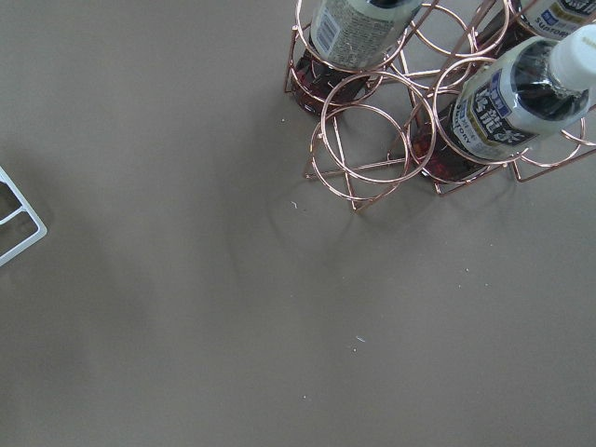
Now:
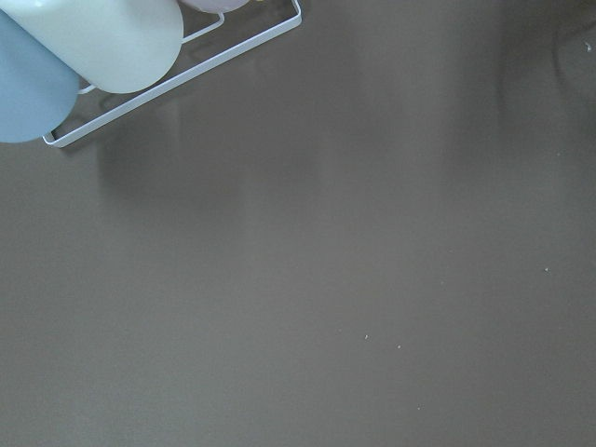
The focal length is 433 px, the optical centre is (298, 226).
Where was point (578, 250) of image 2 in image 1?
[328, 372]
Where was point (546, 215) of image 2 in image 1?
[294, 349]
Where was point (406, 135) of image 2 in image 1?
[161, 309]
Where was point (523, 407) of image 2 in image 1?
out of view
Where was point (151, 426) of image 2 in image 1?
out of view
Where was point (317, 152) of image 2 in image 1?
[82, 342]
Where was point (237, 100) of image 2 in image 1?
out of view
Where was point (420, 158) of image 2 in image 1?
[177, 326]
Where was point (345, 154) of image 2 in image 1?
[109, 338]
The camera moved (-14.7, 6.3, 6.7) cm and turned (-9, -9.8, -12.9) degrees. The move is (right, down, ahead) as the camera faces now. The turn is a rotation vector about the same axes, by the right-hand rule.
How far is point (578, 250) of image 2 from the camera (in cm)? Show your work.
Same point in image 1: (328, 372)
Lens distortion: small
With the camera's turn undone = (328, 372) rotated by (9, 9.8, 12.9) degrees = (375, 313)
Shift in x = 375 − 578 = -203 px
Pixels from centre = 375 − 298 = 77 px
Depth = (focal length × move right − pixels from centre × move ahead) / shift = (433 × (-14.7) − 77 × 6.7) / (-203) = (-6365.1 − 515.9) / (-203) = -6881 / (-203) = 33.9 cm
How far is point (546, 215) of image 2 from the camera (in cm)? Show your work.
Same point in image 1: (294, 349)
Lens distortion: small
With the camera's turn undone = (294, 349) rotated by (9, 9.8, 12.9) degrees = (348, 284)
Shift in x = 348 − 546 = -198 px
Pixels from centre = 348 − 298 = 50 px
Depth = (focal length × move right − pixels from centre × move ahead) / shift = (433 × (-14.7) − 50 × 6.7) / (-198) = (-6365.1 − 335) / (-198) = -6700.1 / (-198) = 33.8 cm
